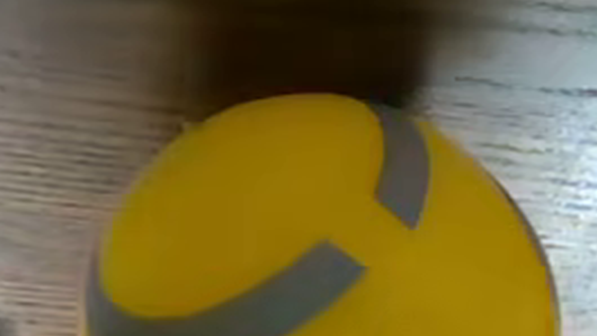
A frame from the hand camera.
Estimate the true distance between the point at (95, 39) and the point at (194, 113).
0.7 in.
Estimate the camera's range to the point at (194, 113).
4.4 in.
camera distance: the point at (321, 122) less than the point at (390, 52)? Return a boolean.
True
